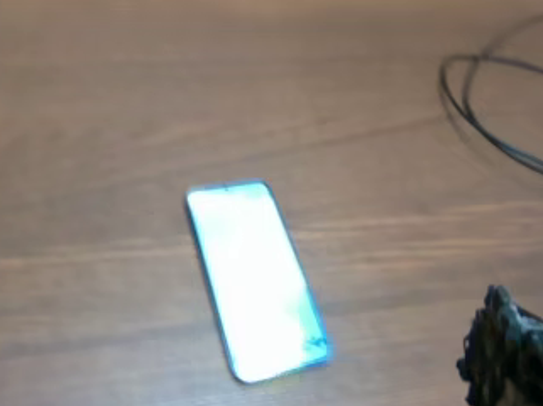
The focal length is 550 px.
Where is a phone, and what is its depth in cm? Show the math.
Position in the image: (261, 296)
Edge pixels: (230, 183), (285, 373)
Apparent span = √((285 − 230)² + (373 − 183)²) = 198 px
Actual span ≈ 15.9 cm
Distance from the camera = focal length × actual span / apparent span = 550 × 15.9 / 198 = 44.2 cm
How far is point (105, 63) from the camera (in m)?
0.563
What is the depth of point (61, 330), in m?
0.386
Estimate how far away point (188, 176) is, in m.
0.489
